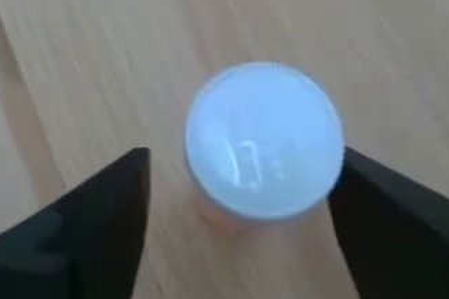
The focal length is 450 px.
**Question:** Is the white cap at 265,143 positioned less than 1.5 centimeters from the arm's fingertips? True or false?
**Answer:** False

